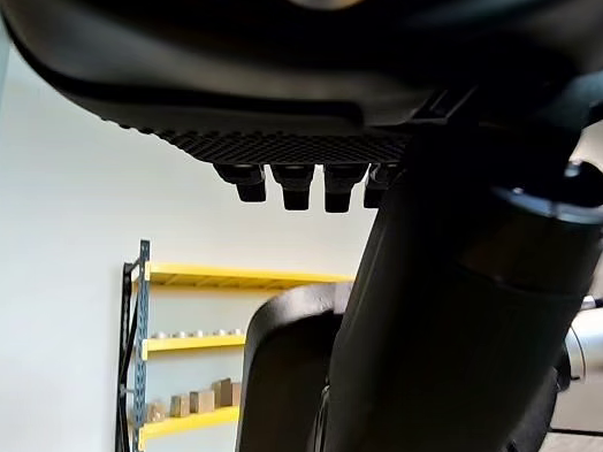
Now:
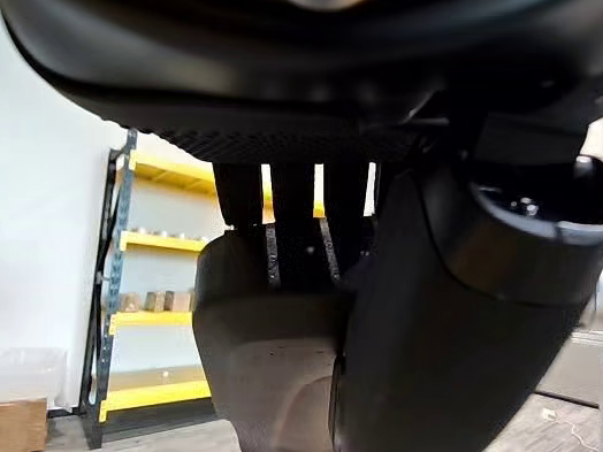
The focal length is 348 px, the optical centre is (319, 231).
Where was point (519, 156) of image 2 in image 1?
on the gripper
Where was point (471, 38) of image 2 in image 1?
on the gripper
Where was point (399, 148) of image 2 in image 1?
on the gripper
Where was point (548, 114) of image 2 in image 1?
on the gripper
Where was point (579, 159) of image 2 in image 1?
on the gripper
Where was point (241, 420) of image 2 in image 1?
out of view
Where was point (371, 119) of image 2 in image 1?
on the gripper
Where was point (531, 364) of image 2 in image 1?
on the gripper
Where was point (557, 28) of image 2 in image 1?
on the gripper
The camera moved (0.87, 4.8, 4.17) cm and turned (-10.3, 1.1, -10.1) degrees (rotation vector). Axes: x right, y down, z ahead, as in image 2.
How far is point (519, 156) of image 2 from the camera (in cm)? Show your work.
Match in image 1: it moves with the camera, so can't triangulate
Estimated depth ≈ 6.2 cm
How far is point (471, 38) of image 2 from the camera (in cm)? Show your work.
Match in image 1: it moves with the camera, so can't triangulate
Estimated depth ≈ 5.0 cm
